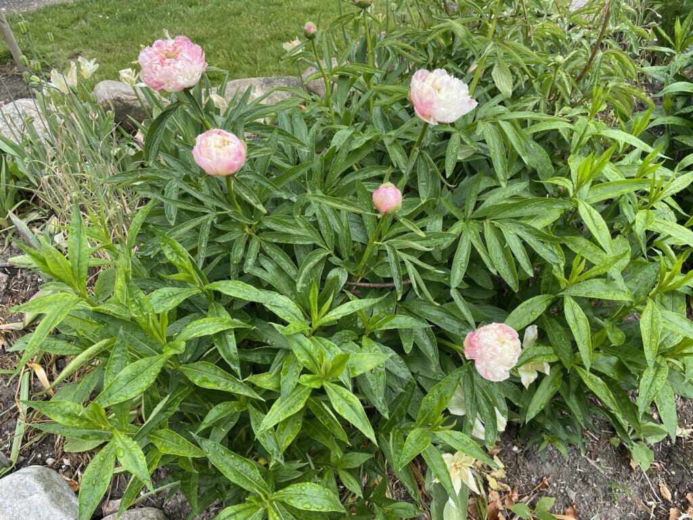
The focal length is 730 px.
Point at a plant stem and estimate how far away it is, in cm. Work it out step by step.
Location: (326, 82)
Endpoints: (313, 39), (336, 123)
Span in the image = √((336 - 313)² + (123 - 39)²) = 87 px
True span ≈ 16.1 cm
Distance from the camera = focal length · true span / span in the image = 730 · 16.1 / 87 = 135.1 cm
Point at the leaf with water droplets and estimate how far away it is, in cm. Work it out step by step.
Location: (132, 380)
Endpoints: (97, 403), (167, 355)
Span in the image = √((167 - 97)² + (403 - 355)²) = 85 px
True span ≈ 10.7 cm
Distance from the camera = focal length · true span / span in the image = 730 · 10.7 / 85 = 91.9 cm
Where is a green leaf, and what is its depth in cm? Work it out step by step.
Location: (260, 298)
Endpoints: (209, 284), (304, 318)
Span in the image = √((304 - 209)² + (318 - 284)²) = 101 px
True span ≈ 14.2 cm
Distance from the camera = focal length · true span / span in the image = 730 · 14.2 / 101 = 102.6 cm
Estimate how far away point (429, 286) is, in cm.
120.8
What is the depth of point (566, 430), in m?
1.32
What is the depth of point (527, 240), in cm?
112.7
